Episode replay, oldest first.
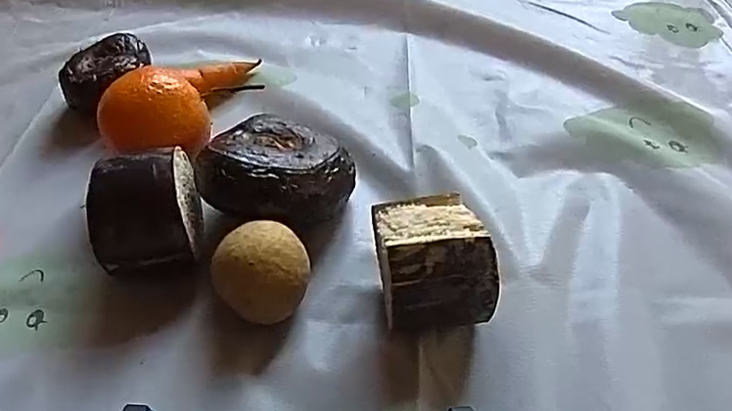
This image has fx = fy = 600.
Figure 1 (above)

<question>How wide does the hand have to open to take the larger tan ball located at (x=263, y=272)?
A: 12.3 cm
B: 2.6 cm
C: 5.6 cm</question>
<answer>B</answer>
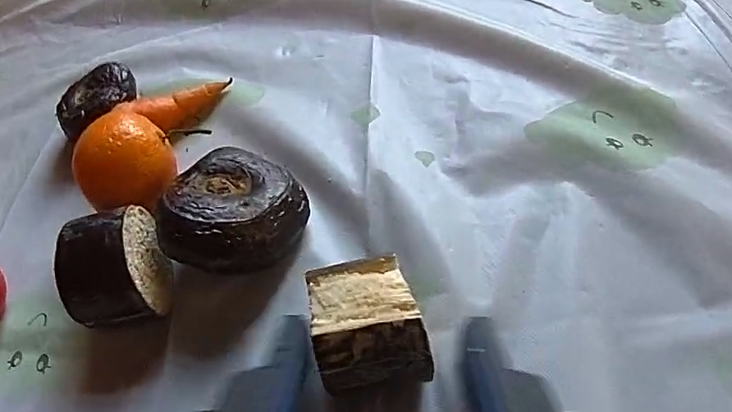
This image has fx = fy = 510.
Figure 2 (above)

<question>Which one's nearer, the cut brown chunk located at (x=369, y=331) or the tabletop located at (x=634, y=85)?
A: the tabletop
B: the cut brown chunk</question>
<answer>B</answer>
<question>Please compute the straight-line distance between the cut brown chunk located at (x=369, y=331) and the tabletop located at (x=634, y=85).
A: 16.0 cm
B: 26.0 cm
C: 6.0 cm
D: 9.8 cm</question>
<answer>A</answer>
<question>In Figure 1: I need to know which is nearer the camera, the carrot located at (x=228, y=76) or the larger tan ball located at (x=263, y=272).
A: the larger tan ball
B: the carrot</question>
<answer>A</answer>
